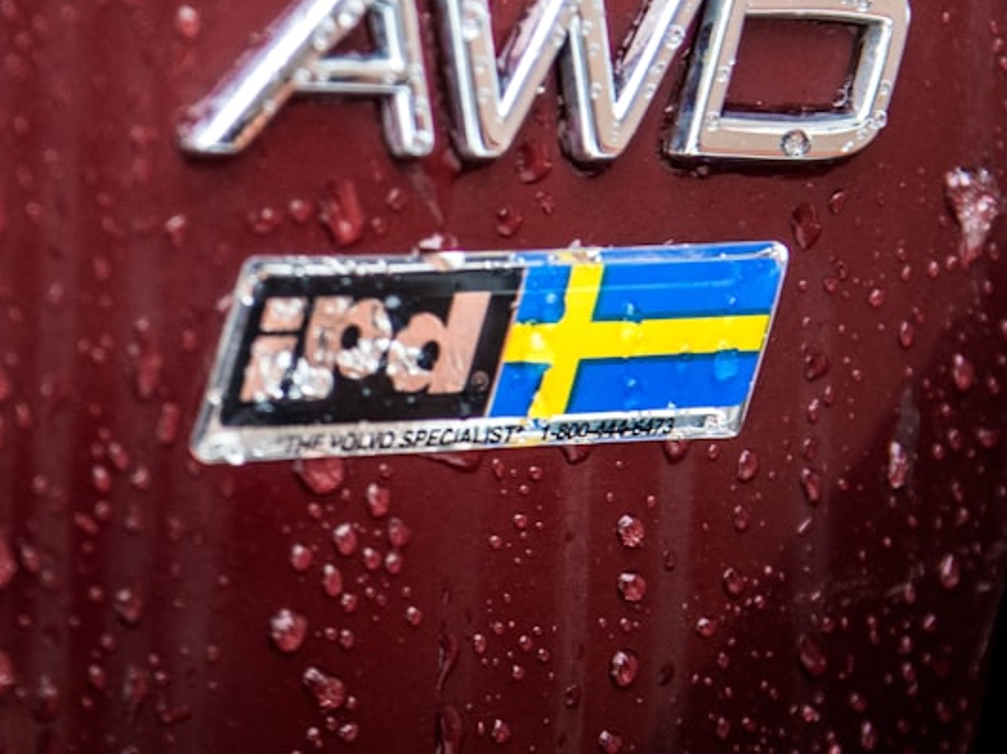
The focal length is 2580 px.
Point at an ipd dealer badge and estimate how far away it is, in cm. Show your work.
Position in the image: (489, 352)
Endpoints: (215, 375), (768, 323)
Size in the image = sqrt((768 - 215)^2 + (375 - 323)^2) = 555 px
Physical size ≈ 7.1 cm
Distance from the camera = focal length * physical size / size in the image = 2580 * 7.1 / 555 = 33.0 cm
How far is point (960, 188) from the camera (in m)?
0.36
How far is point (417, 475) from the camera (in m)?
0.33
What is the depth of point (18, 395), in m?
0.31
